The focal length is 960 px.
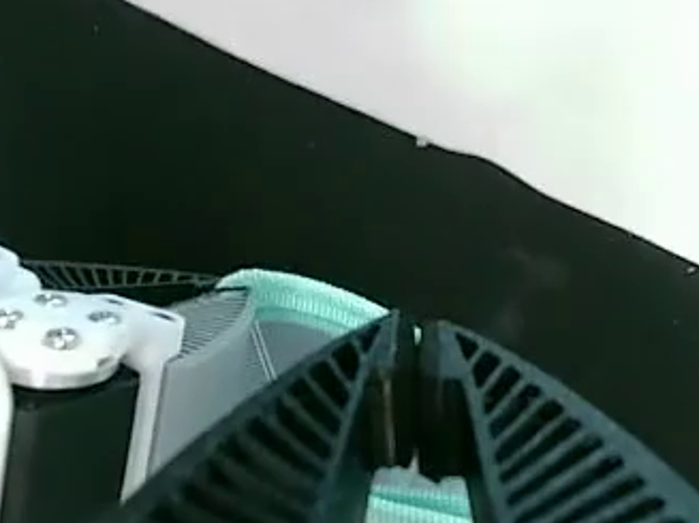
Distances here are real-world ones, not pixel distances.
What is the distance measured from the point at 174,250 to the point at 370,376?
42.6 centimetres

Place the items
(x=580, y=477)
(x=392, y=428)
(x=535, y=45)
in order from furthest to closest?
(x=535, y=45) → (x=392, y=428) → (x=580, y=477)

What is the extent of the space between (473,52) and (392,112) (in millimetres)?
95

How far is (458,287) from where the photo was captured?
51.1 cm

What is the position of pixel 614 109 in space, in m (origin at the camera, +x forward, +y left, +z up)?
(0.460, -0.130, 0.075)

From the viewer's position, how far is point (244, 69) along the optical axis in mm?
644

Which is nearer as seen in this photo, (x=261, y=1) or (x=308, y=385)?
(x=308, y=385)

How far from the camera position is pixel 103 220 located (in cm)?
55.6

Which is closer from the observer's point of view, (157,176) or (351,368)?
(351,368)

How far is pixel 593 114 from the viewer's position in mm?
471

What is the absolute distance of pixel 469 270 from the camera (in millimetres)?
519

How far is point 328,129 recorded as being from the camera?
23.72 inches

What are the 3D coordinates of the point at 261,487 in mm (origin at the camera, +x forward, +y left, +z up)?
(102, 9, -23)

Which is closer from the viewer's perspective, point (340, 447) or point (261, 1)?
point (340, 447)

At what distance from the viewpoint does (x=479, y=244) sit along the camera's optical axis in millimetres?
531

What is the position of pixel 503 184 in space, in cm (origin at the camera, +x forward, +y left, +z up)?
(56.1, -9.0, 4.5)

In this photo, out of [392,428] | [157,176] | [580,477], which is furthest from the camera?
[157,176]

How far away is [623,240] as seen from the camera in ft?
1.727

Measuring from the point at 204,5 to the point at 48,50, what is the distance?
109mm

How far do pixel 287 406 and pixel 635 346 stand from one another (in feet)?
1.293

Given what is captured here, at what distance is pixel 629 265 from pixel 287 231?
0.190 metres

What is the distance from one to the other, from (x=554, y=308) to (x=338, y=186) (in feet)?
0.491

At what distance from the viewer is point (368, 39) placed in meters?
0.551
